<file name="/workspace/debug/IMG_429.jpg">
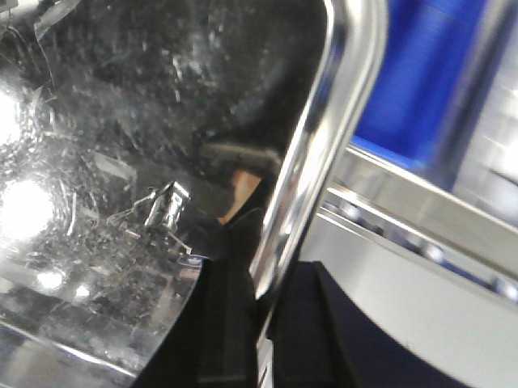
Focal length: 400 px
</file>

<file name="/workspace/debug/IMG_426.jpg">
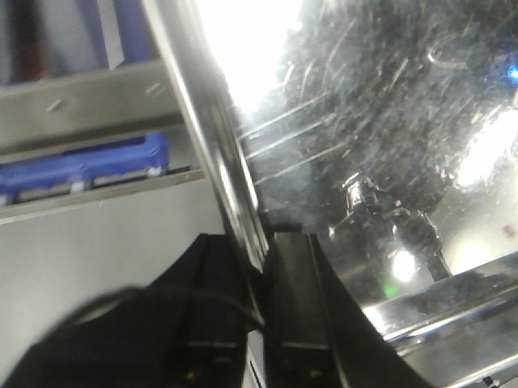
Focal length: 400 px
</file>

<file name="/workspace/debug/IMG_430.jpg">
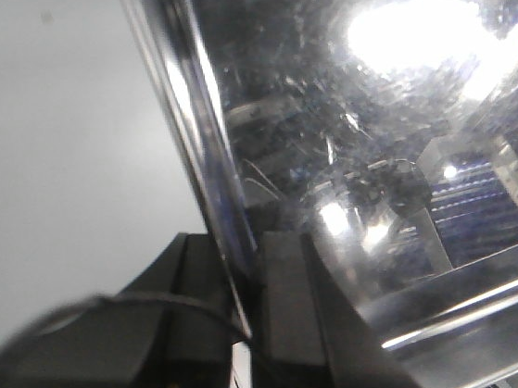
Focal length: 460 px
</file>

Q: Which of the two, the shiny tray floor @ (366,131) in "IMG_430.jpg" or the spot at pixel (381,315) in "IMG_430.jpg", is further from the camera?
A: spot at pixel (381,315) in "IMG_430.jpg"
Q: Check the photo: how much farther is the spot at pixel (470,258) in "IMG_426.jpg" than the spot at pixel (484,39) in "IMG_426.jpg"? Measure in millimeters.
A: 39
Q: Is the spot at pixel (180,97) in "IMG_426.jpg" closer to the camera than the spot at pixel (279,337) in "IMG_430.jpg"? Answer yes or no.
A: no
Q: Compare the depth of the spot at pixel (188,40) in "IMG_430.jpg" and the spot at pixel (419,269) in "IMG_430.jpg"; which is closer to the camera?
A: spot at pixel (188,40) in "IMG_430.jpg"
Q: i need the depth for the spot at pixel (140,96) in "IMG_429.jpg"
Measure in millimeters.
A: 140
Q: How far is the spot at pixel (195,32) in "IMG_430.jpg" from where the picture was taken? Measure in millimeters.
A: 129
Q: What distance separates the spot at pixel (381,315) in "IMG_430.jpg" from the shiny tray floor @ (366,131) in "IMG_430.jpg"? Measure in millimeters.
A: 70
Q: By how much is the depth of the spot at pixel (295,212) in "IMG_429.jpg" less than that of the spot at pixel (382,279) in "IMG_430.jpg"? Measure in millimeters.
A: 43
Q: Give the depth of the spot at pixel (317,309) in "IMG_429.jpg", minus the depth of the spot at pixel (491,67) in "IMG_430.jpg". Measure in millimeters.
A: -66
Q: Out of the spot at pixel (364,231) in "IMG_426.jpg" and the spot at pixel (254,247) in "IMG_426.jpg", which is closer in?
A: spot at pixel (254,247) in "IMG_426.jpg"
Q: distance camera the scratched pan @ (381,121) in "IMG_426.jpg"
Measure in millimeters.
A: 144
